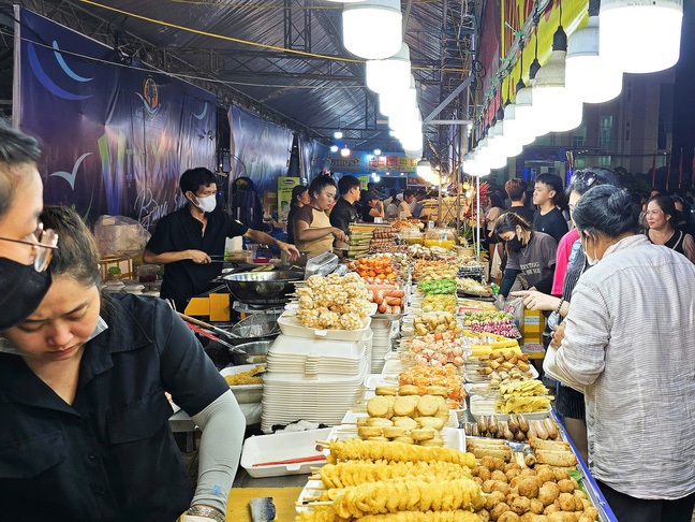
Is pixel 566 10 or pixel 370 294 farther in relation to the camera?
pixel 370 294

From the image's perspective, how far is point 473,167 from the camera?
374 inches

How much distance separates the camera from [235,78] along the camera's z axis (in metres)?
17.1

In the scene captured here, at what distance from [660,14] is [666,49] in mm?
129

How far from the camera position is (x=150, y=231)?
11302mm

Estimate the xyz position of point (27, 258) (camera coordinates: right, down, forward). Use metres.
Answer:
(-0.57, 0.00, 1.11)

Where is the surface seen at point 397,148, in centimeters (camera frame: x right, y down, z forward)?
(366, -825, 4676)

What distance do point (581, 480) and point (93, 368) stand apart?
6.66 feet

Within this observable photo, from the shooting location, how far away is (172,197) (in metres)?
12.6

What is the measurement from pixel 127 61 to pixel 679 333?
946cm

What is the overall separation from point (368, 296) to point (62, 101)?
5573mm

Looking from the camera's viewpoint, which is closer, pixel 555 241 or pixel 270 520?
pixel 270 520

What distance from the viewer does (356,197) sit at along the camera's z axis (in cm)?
1043

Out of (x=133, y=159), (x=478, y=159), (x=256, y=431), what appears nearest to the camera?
(x=256, y=431)

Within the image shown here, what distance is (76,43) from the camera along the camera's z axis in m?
8.29

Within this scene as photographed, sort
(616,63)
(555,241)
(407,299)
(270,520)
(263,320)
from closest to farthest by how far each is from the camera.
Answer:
1. (616,63)
2. (270,520)
3. (263,320)
4. (407,299)
5. (555,241)

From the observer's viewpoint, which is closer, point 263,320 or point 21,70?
point 263,320

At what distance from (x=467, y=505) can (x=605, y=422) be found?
145cm

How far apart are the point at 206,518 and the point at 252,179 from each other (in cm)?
1749

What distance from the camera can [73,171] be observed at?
8.28m

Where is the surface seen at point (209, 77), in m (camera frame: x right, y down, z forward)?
(-3.17, -4.21, 14.50)

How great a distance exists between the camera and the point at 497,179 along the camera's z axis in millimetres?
33069

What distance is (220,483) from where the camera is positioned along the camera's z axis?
220cm
